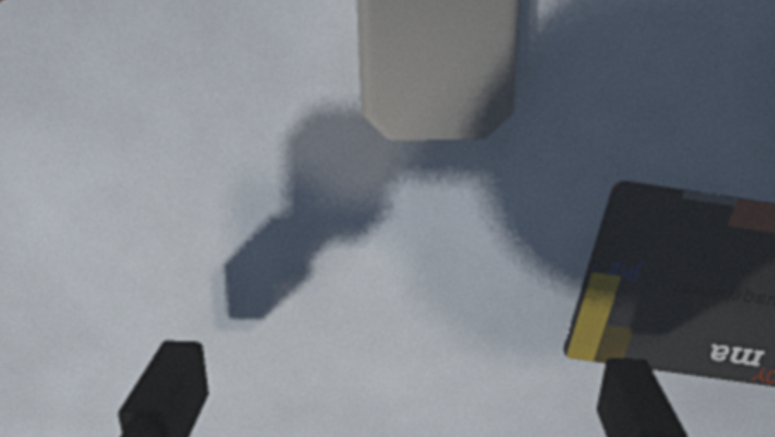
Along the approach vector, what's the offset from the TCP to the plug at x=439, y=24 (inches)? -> 0.4 in or so.
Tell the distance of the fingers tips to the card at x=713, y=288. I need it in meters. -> It measures 0.086 m.
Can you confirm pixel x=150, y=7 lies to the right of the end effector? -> No
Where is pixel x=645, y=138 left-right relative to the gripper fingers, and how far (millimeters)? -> 58 mm right, approximately.
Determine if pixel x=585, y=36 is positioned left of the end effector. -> No
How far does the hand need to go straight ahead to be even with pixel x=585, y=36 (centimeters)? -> Around 2.1 cm forward.
